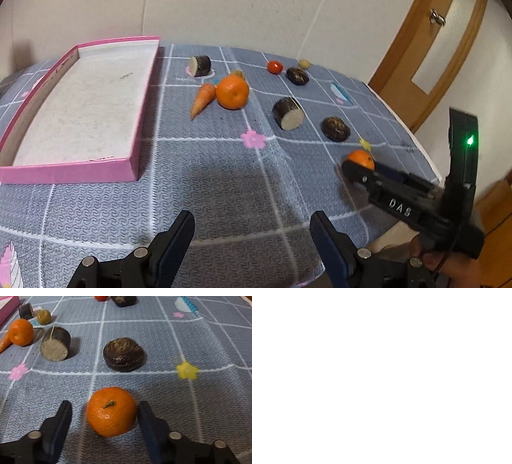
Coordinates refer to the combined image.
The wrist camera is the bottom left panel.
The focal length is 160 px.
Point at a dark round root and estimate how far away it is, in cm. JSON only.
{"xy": [123, 354], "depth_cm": 15.7}
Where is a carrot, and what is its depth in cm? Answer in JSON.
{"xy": [3, 347], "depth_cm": 21.9}
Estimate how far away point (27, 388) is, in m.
0.16
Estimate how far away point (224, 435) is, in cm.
10.4
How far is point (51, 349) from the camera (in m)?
0.18
